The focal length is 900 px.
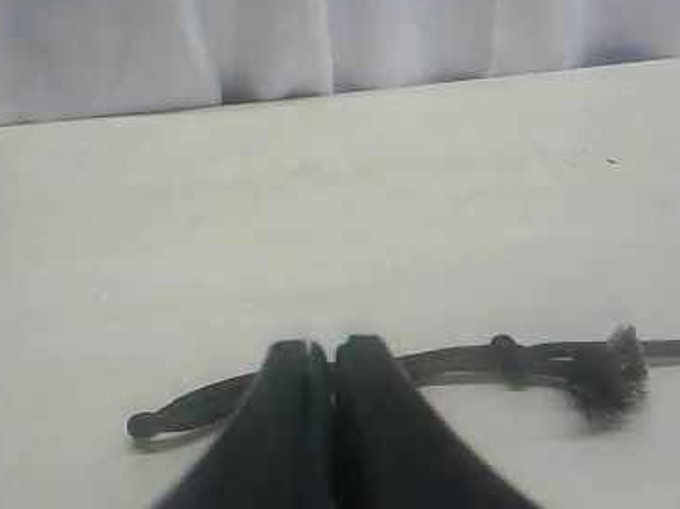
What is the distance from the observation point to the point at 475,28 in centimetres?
67.9

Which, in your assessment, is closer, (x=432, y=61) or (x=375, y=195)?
(x=375, y=195)

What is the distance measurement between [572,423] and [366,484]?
325mm

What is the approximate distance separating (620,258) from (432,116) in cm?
20.7

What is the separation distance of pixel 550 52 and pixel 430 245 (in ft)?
0.873

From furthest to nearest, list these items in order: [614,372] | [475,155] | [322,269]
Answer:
[475,155] → [322,269] → [614,372]

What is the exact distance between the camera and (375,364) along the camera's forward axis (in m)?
0.106

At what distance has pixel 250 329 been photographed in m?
0.451

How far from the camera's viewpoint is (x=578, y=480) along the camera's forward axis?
1.185ft

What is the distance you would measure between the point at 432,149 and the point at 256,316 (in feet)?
0.671

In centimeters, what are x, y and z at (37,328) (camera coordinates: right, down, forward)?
(-15.4, 3.7, 46.2)

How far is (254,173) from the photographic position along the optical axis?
58.9 cm

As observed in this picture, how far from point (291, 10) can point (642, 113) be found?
0.258 metres

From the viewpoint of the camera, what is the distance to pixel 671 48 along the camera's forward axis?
0.715 metres

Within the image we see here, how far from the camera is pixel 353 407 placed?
9.5 cm

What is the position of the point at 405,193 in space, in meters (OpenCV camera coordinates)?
(0.040, -0.037, 0.556)

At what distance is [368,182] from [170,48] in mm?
191

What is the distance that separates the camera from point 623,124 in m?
0.622

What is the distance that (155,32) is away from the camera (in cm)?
63.7

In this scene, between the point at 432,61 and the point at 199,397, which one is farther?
the point at 432,61

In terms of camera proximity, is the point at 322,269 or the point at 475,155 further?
the point at 475,155

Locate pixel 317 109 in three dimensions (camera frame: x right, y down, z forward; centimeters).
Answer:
(-1.7, -10.9, 67.0)

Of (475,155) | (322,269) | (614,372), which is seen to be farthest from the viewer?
(475,155)
